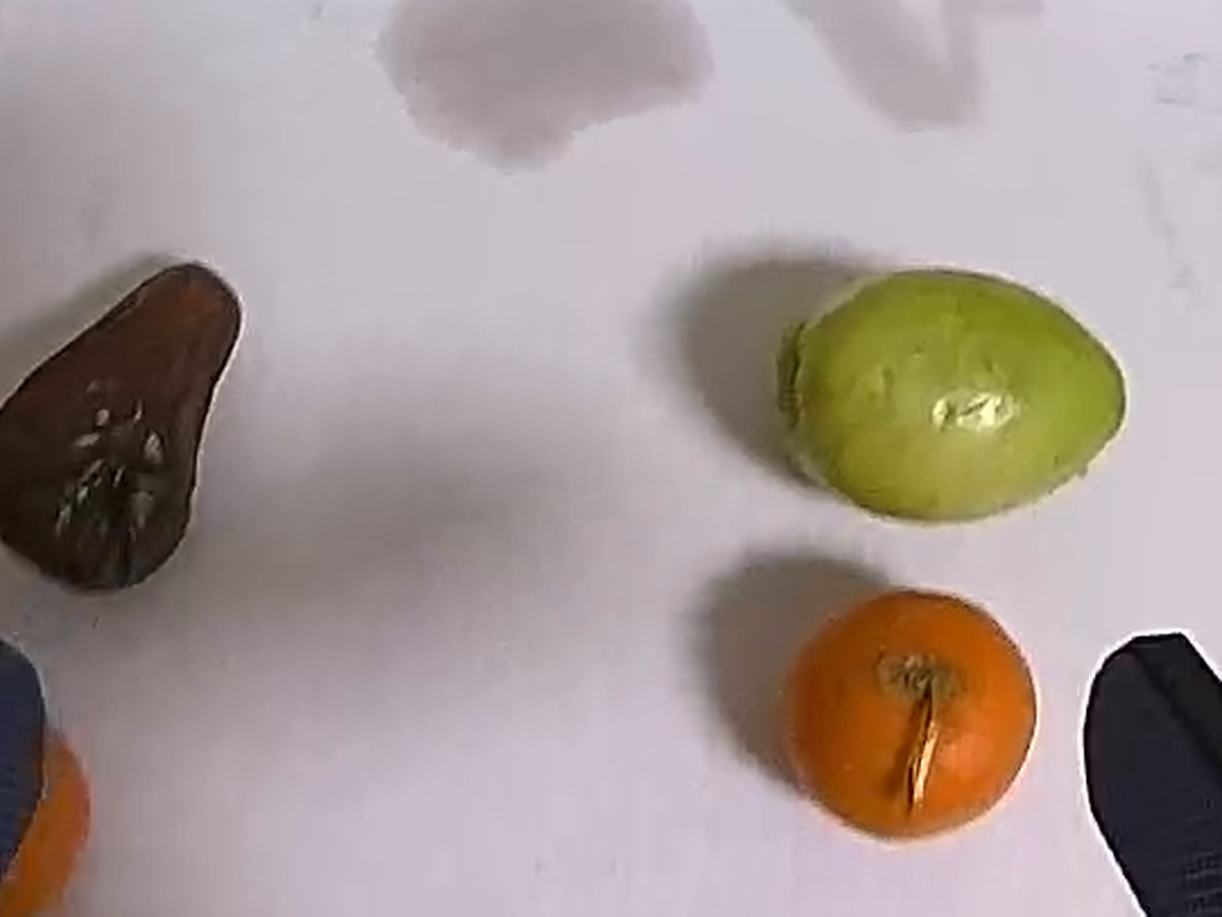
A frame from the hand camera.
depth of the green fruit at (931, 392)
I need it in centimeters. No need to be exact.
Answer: 19 cm.
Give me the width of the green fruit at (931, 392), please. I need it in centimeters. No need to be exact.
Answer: 4 cm.
